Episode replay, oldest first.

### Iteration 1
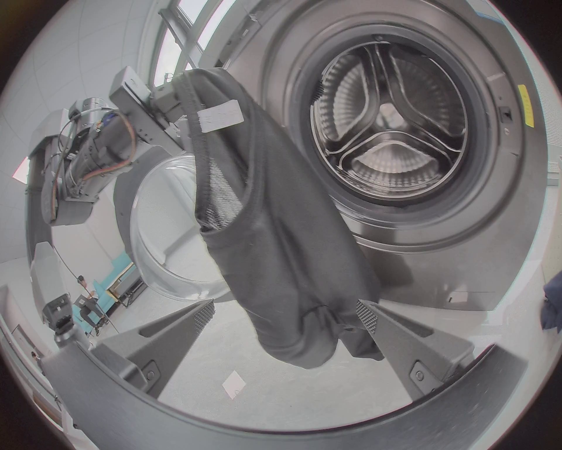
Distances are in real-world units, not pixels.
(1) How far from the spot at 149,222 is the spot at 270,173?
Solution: 322mm
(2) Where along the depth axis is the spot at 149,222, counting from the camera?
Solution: 271mm
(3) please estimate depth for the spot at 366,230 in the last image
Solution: 300mm
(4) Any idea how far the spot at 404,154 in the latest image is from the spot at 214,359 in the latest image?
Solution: 1024mm

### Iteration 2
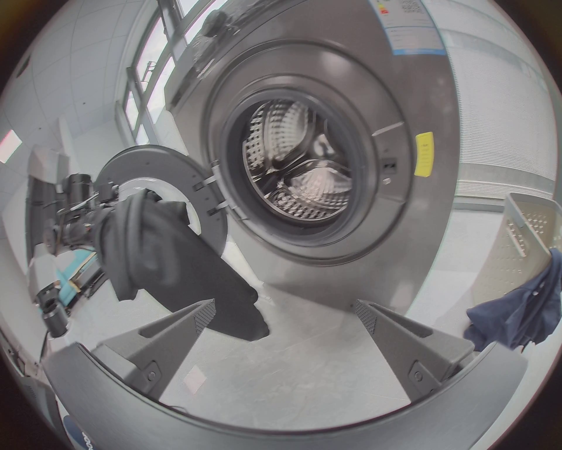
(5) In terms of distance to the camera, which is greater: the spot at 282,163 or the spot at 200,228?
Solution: the spot at 282,163

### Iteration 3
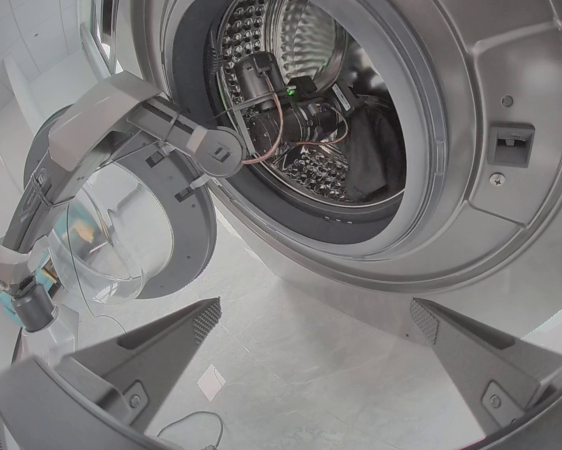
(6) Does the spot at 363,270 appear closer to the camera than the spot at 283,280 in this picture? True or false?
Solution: true
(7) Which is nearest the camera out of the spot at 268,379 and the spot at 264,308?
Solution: the spot at 268,379
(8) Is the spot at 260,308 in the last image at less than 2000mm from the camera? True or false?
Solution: true
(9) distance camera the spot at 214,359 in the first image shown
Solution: 468mm

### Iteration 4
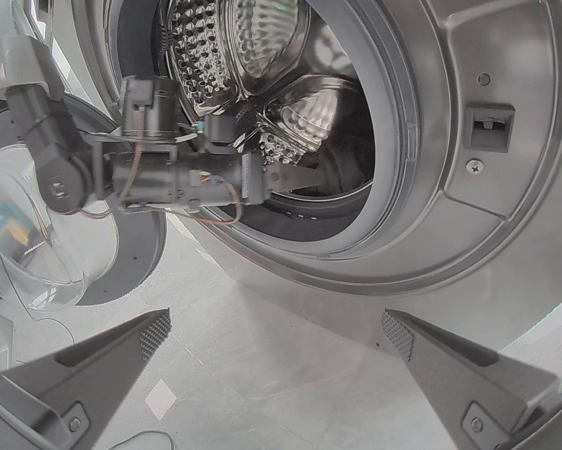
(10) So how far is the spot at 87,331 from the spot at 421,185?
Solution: 1135mm
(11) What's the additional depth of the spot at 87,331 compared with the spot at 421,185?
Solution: 588mm

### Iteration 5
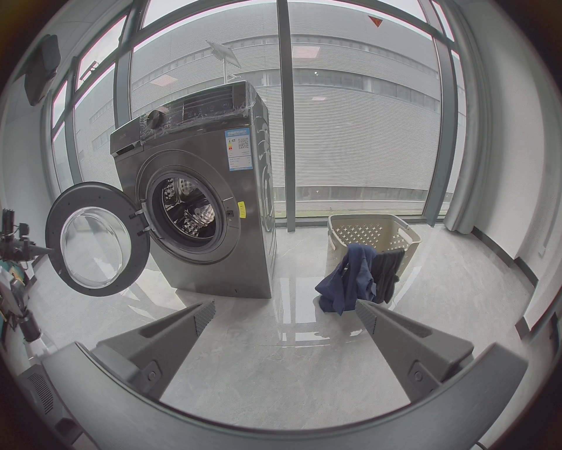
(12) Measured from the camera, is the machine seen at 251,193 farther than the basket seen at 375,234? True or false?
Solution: false
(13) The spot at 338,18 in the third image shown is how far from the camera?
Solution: 62mm
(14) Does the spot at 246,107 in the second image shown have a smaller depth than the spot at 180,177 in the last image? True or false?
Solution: true
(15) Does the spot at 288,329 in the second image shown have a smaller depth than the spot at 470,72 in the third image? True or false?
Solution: false
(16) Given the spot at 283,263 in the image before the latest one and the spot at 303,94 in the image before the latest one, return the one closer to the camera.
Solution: the spot at 283,263 in the image before the latest one
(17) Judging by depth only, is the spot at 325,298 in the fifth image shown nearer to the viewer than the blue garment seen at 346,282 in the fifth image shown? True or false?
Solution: false
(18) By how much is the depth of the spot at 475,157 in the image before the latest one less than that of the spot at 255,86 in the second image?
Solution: 109mm
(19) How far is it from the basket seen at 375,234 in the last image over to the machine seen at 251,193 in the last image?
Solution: 666mm
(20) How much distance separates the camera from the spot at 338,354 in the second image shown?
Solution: 344mm
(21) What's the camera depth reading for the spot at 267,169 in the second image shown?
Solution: 639mm
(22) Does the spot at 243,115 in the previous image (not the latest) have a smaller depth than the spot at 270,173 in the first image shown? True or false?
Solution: false
